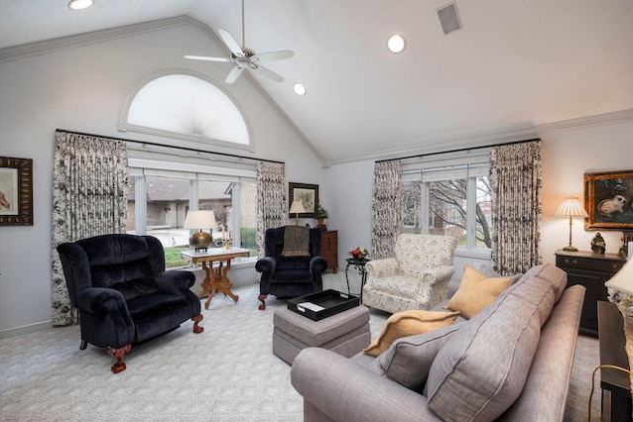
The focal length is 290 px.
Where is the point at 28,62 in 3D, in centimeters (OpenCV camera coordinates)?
(-316, -163, 317)

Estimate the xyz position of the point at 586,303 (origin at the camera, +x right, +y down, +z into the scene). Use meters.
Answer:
(2.94, 1.01, 3.13)

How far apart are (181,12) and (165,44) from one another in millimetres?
497

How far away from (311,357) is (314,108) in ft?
14.9

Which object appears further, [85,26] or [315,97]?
[315,97]

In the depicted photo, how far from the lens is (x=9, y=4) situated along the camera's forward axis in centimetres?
223

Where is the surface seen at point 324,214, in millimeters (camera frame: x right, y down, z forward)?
(178, 74, 6133)

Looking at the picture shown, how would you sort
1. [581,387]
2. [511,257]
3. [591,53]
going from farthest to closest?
[511,257] > [591,53] > [581,387]

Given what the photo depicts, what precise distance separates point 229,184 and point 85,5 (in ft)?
9.49

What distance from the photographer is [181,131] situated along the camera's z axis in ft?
14.7

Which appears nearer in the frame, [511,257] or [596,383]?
[596,383]

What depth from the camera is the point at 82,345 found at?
9.22 feet

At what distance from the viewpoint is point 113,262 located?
9.94ft

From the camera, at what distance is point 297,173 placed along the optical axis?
19.4 ft

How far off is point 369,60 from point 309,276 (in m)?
3.05

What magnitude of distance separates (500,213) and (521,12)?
244cm

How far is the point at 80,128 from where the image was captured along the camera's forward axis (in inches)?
138

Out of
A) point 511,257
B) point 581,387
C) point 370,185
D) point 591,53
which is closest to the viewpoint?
point 581,387

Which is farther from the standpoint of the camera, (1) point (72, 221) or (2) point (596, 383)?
(1) point (72, 221)

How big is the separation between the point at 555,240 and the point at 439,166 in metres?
1.90

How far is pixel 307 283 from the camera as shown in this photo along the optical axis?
4061 mm

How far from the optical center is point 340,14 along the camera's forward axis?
3.44 metres

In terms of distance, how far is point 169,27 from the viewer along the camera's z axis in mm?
4165
